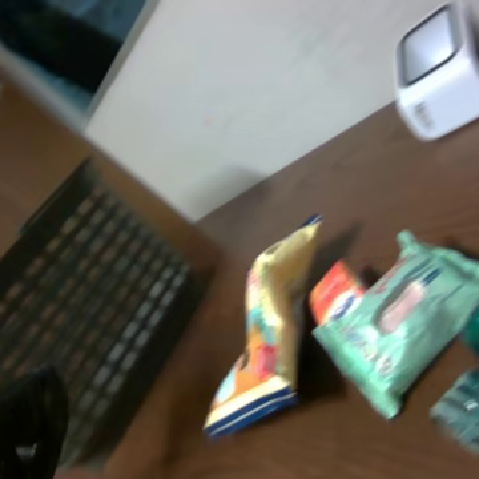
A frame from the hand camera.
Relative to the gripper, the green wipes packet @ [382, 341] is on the right.
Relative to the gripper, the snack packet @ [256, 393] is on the left.
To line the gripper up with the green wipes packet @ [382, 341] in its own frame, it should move 7 cm right and 11 cm down.
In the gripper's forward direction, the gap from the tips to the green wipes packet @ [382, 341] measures 16 cm.
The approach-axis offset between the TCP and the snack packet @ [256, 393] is 18 cm.
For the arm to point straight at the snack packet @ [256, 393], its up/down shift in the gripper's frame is 18 cm down.
